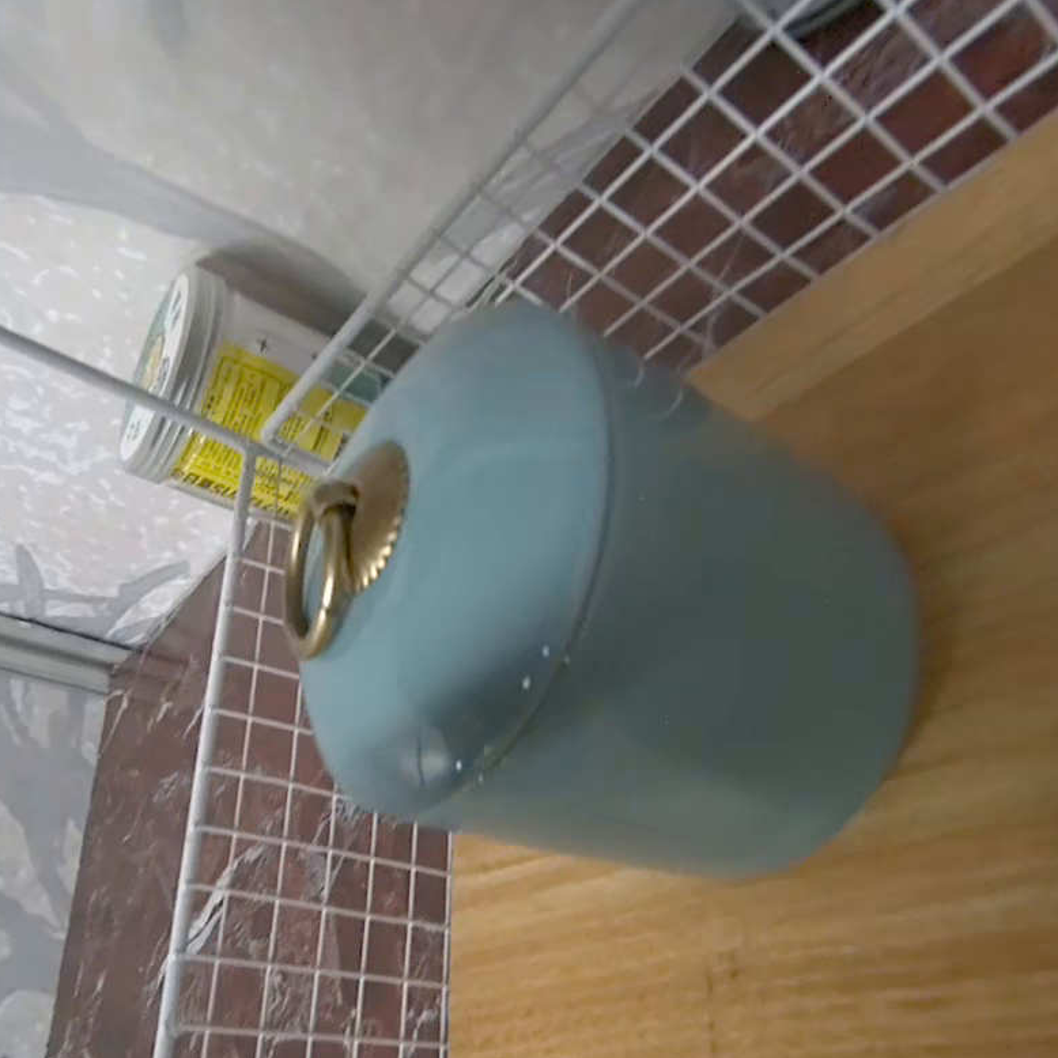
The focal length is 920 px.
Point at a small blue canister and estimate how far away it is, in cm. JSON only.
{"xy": [599, 609], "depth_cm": 11.5}
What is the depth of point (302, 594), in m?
0.142
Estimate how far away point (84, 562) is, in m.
0.591
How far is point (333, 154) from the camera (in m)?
0.340
